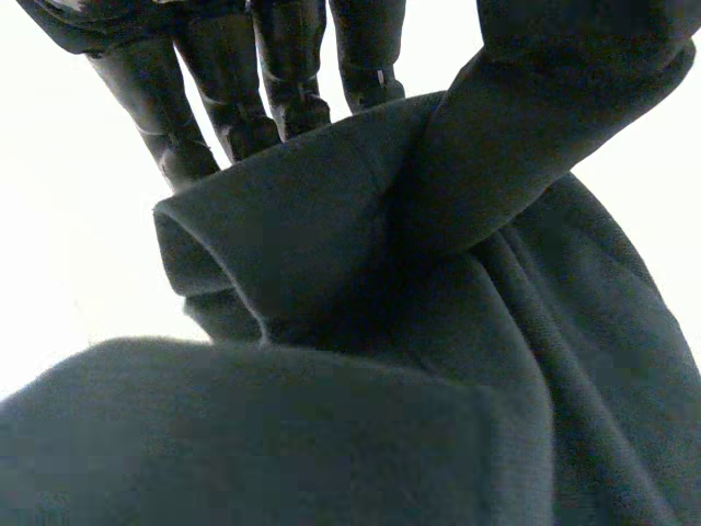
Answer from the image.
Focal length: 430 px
At what distance from the camera does point x=0, y=336 appear? 23.8 inches.
Work out how far point x=48, y=270 is from the camera's viewpoint. 26.8 inches.
What's the depth to point x=128, y=189? 27.7 inches.
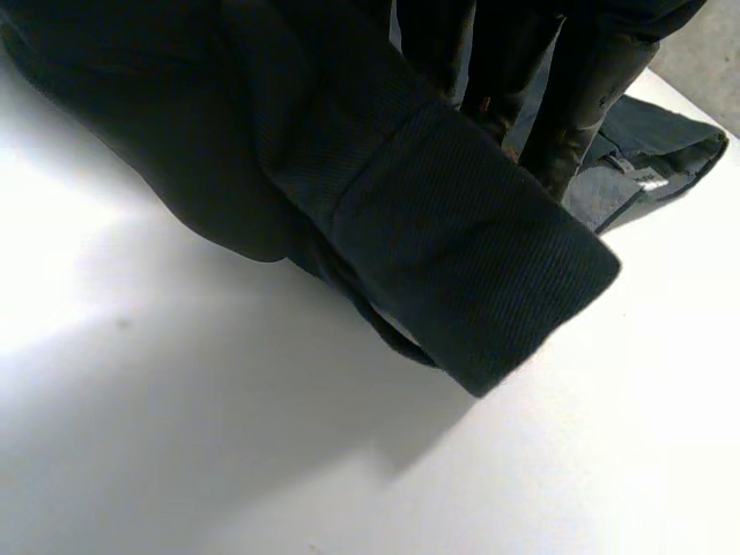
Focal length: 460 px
At what distance from the camera does point x=656, y=74 appear? 24.1 inches.
Work out how far point x=731, y=120 is from the camera's viewpoint. 22.4 inches.
What's the depth to point x=693, y=24? 22.6 inches.
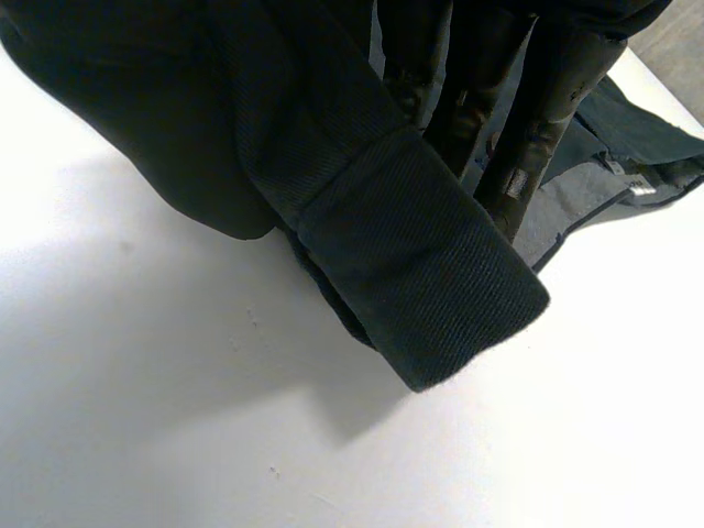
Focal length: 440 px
At what distance from the camera does point x=656, y=90 appear? 22.2 inches.
Work out how far point x=666, y=37 is from the camera's viewpoint. 23.0 inches.
What's the depth to point x=664, y=19? 22.9 inches.
